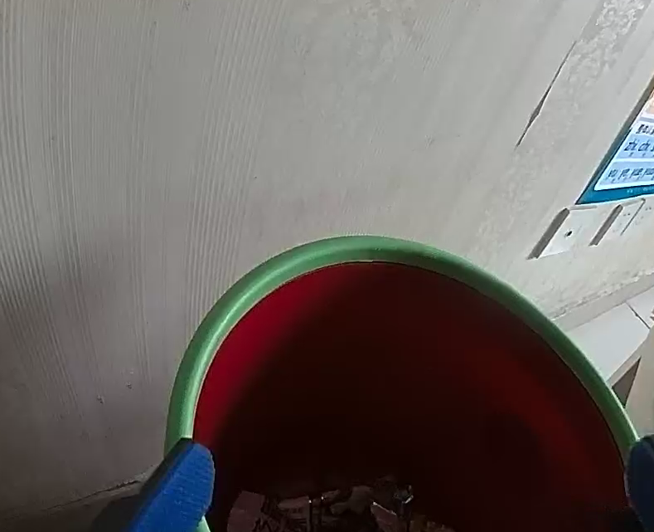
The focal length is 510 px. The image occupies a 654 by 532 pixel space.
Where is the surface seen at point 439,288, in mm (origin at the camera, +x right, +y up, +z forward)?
(67, -13, 300)

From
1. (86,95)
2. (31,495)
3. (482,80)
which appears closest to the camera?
(86,95)

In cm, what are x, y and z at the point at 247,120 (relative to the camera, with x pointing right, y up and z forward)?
(-4.8, 8.4, 28.9)

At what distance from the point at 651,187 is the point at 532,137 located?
426 mm

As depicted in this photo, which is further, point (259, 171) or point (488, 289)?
point (259, 171)

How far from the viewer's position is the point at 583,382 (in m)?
0.27

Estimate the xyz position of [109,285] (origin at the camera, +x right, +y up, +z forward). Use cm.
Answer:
(-14.7, -1.1, 32.1)

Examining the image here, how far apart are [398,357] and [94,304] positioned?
21.1cm

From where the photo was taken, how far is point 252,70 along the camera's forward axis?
0.27 m

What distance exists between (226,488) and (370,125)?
0.28 metres

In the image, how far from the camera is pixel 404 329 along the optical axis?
321 millimetres

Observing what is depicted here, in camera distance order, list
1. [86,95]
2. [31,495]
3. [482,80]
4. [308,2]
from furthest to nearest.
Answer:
1. [31,495]
2. [482,80]
3. [308,2]
4. [86,95]

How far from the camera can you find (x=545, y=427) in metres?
0.29

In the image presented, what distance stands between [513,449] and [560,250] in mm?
446

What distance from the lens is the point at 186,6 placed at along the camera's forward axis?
22.0 cm

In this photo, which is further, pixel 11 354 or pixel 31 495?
pixel 31 495

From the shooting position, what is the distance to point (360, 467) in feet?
1.27

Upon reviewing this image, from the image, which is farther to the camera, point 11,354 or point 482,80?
point 482,80

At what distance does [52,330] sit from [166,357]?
110 mm

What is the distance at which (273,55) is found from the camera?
0.26 m

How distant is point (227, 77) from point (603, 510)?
31.2cm

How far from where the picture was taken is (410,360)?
334mm

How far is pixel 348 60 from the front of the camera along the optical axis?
290 millimetres
